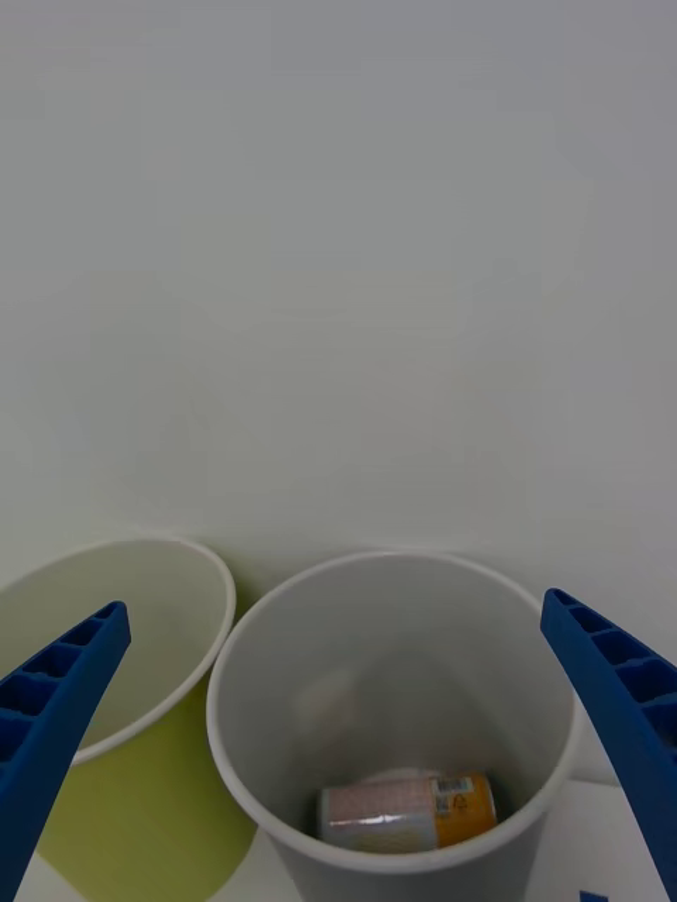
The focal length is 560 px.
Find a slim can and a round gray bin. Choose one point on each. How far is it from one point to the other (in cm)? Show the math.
Slim can: at (409, 806), depth ≈ 38.0 cm
Round gray bin: at (267, 788), depth ≈ 34.6 cm
Offset across the image ≈ 10.0 cm
Depth offset = 38.0 − 34.6 = 3.4 cm
Straight-line distance = √(offset across the image² + depth offset²) = √(10.0² + 3.4²) = 10.6 cm
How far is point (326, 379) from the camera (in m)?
0.36
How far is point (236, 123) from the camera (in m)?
0.30
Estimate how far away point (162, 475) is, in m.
0.43
